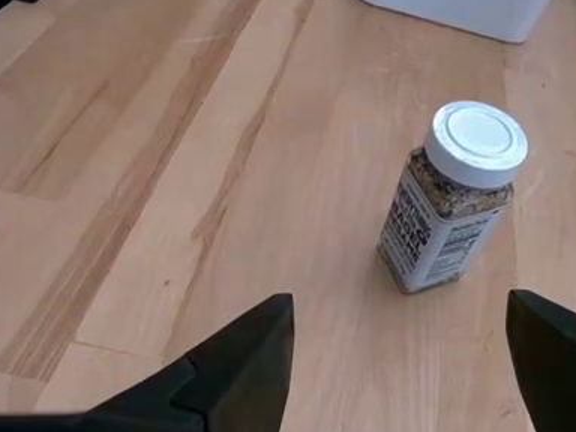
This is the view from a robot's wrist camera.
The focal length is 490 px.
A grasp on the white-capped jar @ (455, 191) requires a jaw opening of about 5.4 centimetres.
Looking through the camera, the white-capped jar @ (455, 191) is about 22.0 centimetres away.
